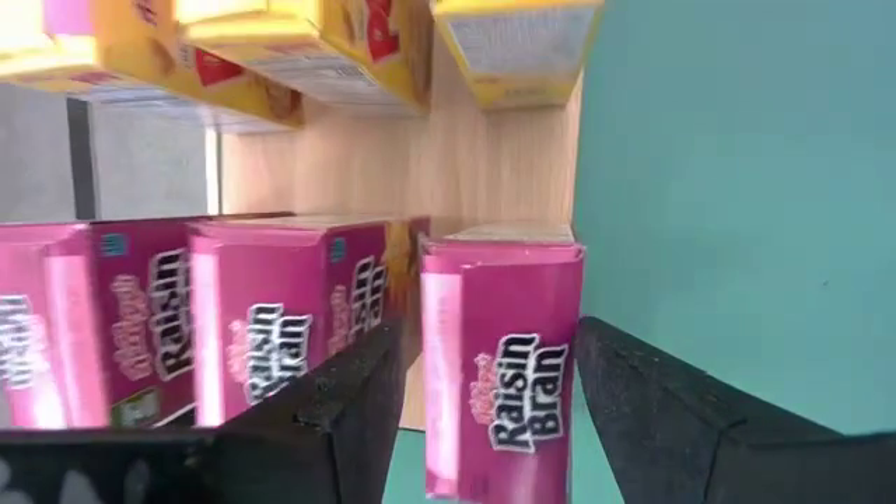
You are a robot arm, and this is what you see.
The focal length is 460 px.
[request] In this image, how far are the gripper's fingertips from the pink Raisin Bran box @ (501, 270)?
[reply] It's 1.6 centimeters.
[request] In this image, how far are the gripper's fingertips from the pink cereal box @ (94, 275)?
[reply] It's 12.4 centimeters.
